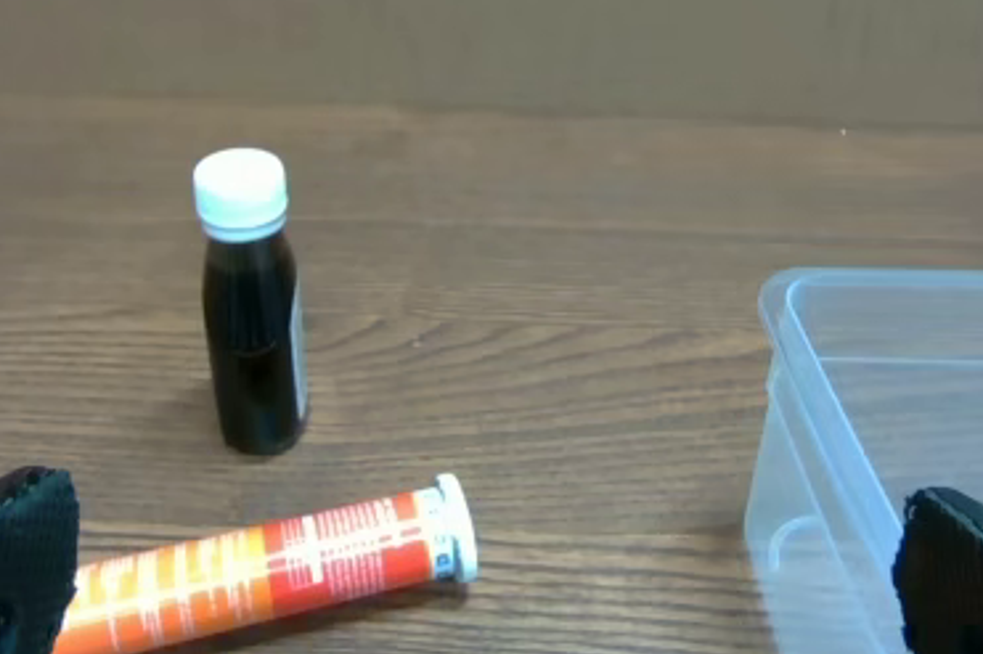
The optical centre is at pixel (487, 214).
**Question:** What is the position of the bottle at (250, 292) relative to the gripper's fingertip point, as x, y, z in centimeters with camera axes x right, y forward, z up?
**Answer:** (-7.9, 19.6, 0.8)

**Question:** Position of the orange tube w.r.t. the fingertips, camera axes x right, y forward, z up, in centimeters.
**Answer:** (-8.9, 15.1, -7.5)

